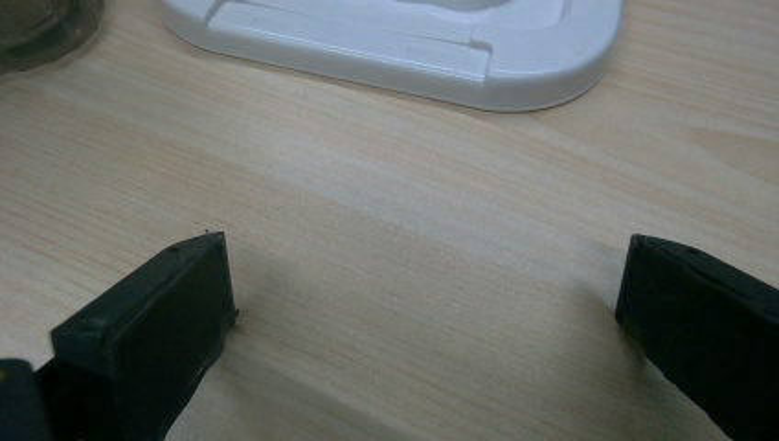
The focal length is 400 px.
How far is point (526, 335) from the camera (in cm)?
9.5
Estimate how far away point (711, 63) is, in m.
0.135
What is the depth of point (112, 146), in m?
0.121
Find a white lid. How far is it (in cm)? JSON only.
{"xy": [508, 56], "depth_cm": 12.0}
